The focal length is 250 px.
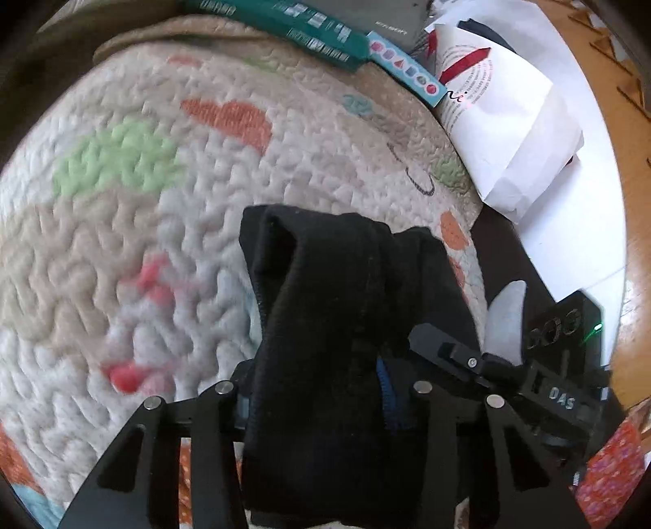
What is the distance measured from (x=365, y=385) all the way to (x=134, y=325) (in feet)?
0.374

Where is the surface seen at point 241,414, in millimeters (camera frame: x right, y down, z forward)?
(-28, 48, 73)

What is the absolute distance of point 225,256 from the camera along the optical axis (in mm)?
146

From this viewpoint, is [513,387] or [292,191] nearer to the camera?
[513,387]

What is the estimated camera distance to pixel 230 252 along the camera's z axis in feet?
0.489

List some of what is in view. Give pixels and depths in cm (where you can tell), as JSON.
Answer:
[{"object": "teal packet", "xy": [284, 29]}, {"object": "black pants", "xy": [337, 309], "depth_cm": 10.7}, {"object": "quilted bed cover", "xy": [134, 227], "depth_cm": 11.1}, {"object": "quilted blanket", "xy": [171, 227], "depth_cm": 12.6}]

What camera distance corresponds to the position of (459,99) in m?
0.370

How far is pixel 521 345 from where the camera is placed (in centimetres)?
31.8

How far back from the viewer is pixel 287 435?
0.076m

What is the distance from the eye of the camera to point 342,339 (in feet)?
0.337

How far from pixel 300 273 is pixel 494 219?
54.2 centimetres

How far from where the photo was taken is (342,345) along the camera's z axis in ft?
0.334

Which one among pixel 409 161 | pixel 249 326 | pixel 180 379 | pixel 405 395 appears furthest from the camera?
pixel 409 161

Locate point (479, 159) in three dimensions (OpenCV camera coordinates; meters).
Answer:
(0.314, -0.230, 0.393)

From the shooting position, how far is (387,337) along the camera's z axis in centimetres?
11.7

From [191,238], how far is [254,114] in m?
0.152

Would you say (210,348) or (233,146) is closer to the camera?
(210,348)

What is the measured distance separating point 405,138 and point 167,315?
47.6 centimetres
